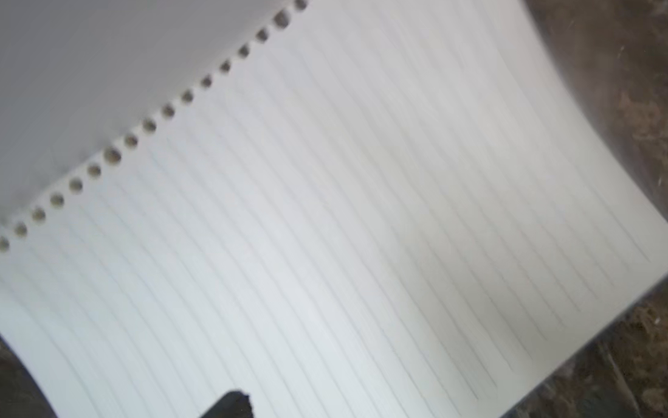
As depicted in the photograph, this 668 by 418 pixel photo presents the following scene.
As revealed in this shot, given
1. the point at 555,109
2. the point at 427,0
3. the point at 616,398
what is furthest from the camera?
the point at 427,0

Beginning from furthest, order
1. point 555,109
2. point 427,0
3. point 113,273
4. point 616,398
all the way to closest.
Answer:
point 113,273 → point 427,0 → point 555,109 → point 616,398

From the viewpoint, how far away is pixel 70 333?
0.22 m

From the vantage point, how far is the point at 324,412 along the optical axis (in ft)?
0.59

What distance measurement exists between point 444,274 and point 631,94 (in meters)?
0.12

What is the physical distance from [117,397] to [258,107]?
0.439ft

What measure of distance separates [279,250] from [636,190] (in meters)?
0.16

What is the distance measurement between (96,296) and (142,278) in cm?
2.3

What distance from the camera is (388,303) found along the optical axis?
7.06 inches

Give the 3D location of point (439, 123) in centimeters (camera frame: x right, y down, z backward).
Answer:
(5.0, -3.8, -18.3)

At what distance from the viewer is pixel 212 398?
19.5cm

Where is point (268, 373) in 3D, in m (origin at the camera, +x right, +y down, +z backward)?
(-0.025, 0.065, -0.189)

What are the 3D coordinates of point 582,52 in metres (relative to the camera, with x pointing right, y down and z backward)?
(0.119, -0.070, -0.172)

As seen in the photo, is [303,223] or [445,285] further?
[303,223]

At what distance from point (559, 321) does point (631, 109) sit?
9.7 centimetres

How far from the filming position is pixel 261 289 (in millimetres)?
195

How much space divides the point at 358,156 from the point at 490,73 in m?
0.07

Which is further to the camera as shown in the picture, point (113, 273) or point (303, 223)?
point (113, 273)

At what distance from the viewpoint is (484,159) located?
17.6cm

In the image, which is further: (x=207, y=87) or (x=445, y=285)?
(x=207, y=87)

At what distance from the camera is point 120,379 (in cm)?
20.7

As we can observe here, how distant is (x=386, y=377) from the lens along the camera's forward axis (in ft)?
0.58

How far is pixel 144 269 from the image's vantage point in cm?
21.2
